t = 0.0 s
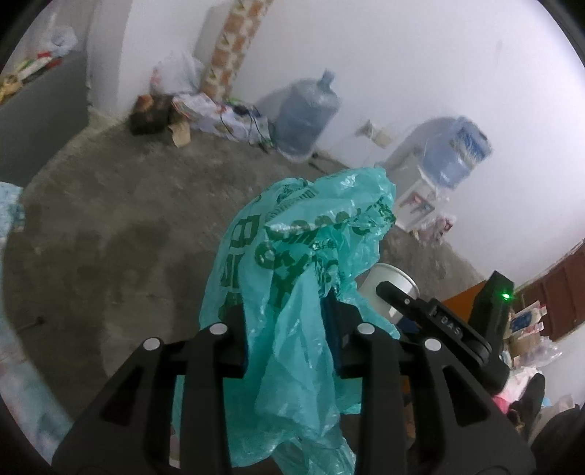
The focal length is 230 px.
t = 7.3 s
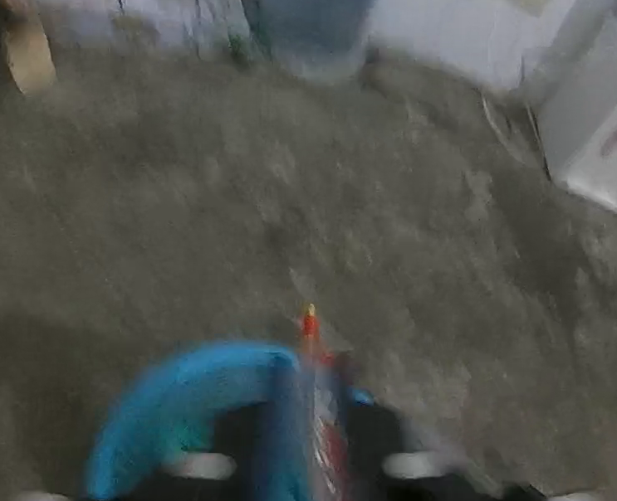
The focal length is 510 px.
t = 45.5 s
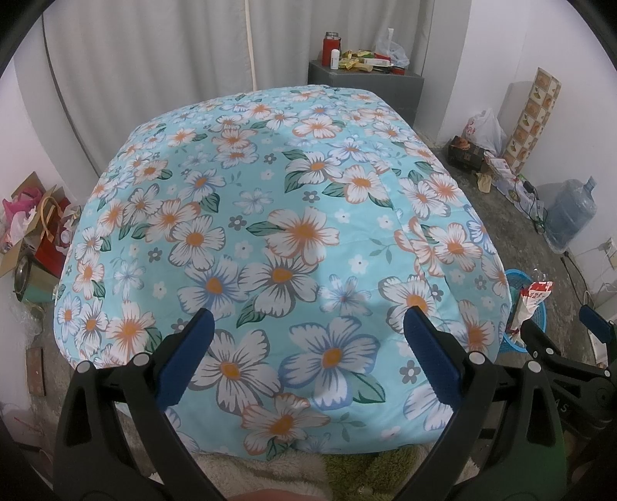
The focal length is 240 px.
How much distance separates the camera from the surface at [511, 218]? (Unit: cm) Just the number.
92.3
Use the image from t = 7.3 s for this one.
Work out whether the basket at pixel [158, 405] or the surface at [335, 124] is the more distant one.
surface at [335, 124]
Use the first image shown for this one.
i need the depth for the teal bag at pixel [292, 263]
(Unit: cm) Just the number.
9.7
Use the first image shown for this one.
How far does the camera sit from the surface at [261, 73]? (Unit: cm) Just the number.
100.6
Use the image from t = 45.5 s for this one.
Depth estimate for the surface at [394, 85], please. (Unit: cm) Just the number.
94.5
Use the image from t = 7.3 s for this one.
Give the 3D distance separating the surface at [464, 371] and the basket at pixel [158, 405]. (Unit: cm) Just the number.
49.9
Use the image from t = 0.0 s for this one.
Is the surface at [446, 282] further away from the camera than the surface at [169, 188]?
Yes
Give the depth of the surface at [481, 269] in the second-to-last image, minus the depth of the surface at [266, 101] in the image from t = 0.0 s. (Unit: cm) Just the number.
-28.1
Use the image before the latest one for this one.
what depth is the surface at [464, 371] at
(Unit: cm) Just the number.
73.4
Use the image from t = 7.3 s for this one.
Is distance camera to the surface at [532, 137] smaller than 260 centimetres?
Yes
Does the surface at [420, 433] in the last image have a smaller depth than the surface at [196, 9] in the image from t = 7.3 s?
Yes
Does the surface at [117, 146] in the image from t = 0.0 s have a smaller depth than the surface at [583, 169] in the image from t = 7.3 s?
Yes
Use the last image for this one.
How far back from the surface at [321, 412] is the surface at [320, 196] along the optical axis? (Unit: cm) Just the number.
11.9
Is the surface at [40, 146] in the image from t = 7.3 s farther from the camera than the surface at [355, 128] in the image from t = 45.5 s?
Yes
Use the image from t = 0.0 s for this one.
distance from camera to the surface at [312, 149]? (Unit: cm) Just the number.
115.5
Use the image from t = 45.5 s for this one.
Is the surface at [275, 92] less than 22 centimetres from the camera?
No
